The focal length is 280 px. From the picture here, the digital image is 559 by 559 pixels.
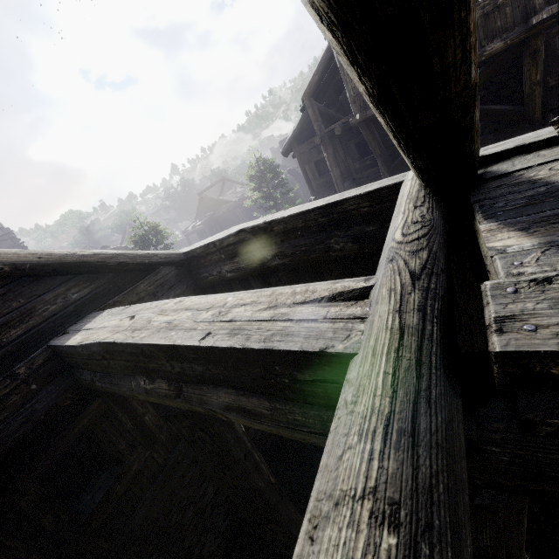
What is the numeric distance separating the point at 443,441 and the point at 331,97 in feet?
58.7

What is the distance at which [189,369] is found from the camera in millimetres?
2012

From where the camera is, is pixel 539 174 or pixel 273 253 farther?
pixel 273 253

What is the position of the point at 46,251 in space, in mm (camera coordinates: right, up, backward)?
(-3084, 365, -3703)

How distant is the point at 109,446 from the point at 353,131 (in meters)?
15.4

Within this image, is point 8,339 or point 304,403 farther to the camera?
point 8,339

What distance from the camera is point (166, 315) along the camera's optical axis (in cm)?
239

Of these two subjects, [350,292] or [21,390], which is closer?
[350,292]

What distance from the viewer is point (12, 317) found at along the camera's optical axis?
3.41m

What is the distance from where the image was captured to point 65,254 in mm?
3824

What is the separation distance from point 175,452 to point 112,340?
12.3 ft

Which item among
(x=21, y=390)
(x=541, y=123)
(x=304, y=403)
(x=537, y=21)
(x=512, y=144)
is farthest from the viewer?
(x=541, y=123)

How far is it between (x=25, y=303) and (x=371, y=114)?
10362 millimetres

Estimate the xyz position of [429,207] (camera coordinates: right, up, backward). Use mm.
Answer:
(1102, 530, -2057)

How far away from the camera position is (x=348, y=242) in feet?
11.7

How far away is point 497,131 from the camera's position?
9.89m

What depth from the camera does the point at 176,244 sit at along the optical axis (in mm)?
45875

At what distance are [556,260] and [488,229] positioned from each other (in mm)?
502

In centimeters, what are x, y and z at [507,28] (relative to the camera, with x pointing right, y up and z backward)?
(587, 648, -721)

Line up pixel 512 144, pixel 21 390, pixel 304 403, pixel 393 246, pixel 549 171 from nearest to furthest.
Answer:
pixel 304 403 → pixel 393 246 → pixel 549 171 → pixel 512 144 → pixel 21 390

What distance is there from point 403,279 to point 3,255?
14.4 ft

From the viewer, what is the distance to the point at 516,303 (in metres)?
0.98

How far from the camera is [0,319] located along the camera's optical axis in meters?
3.32
